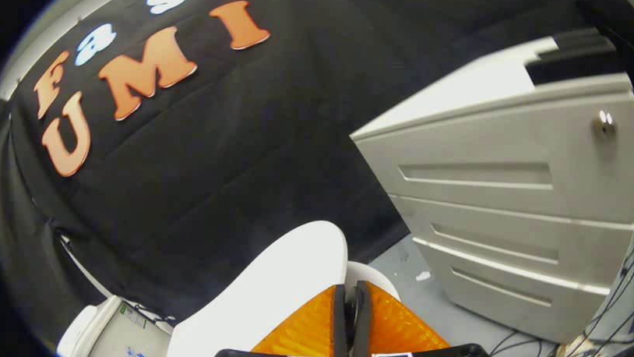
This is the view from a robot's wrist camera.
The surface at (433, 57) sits 99 centimeters from the camera.
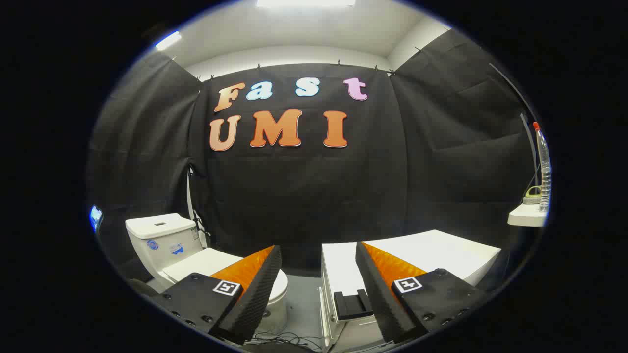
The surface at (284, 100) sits 113 centimeters from the camera.
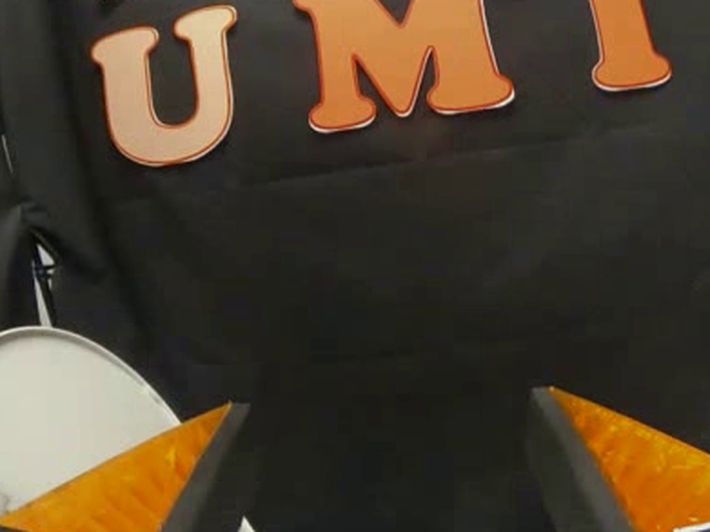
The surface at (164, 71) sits 112 centimeters from the camera.
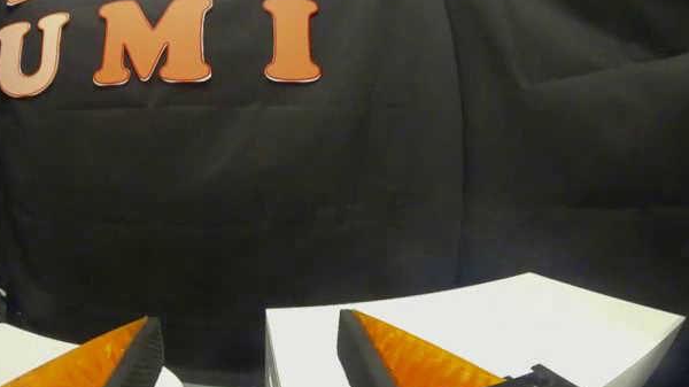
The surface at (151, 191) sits 107 centimeters from the camera.
